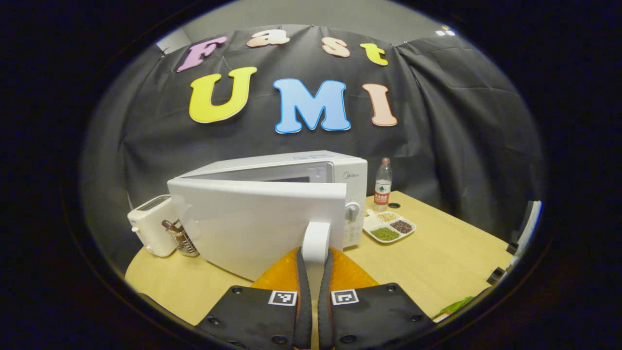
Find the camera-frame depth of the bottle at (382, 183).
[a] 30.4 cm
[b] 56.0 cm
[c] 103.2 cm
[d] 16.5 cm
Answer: [b] 56.0 cm
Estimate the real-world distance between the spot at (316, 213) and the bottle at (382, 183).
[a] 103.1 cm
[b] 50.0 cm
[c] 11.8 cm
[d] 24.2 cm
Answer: [b] 50.0 cm
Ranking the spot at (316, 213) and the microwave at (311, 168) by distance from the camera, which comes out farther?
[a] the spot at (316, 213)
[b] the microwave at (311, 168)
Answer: [b] the microwave at (311, 168)
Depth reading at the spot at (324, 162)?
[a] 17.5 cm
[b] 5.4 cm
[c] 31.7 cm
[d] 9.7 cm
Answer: [c] 31.7 cm
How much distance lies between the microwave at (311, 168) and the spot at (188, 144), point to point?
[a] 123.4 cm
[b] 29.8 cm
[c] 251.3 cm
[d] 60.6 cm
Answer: [d] 60.6 cm
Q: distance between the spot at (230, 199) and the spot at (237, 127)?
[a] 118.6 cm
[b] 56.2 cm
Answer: [b] 56.2 cm
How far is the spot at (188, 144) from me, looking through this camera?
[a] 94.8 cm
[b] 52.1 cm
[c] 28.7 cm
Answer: [b] 52.1 cm
